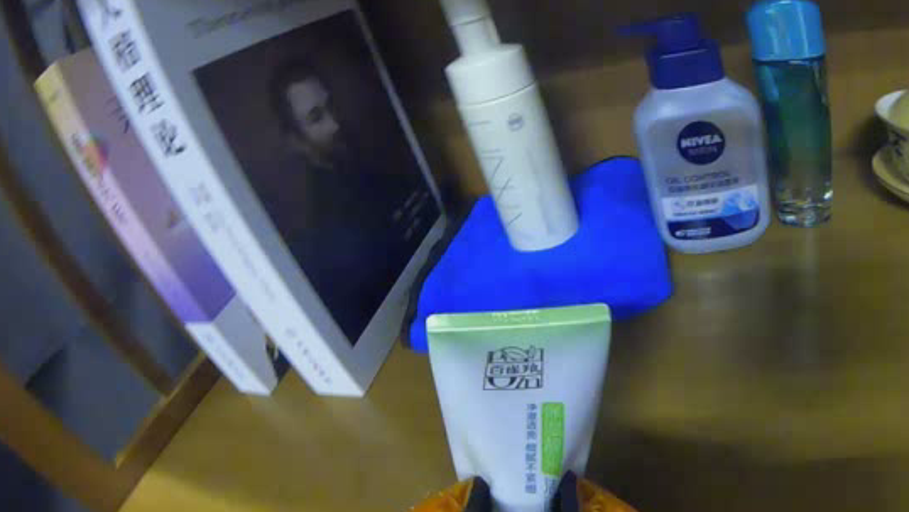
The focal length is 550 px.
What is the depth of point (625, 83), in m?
0.34
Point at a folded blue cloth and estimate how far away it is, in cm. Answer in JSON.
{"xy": [607, 267], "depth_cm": 26.0}
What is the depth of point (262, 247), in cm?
21.5
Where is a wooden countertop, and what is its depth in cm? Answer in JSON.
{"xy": [877, 394], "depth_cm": 17.8}
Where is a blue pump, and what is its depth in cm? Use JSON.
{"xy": [698, 151], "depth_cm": 24.5}
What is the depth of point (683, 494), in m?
0.17
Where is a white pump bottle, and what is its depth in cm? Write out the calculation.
Pixel: (506, 117)
Edges: (462, 122), (540, 93)
Size in pixels = sqrt((540 - 462)^2 + (122 - 93)^2) = 83 px
True size ≈ 4.3 cm
Depth = focal length * true size / size in pixels = 550 * 4.3 / 83 = 28.5 cm
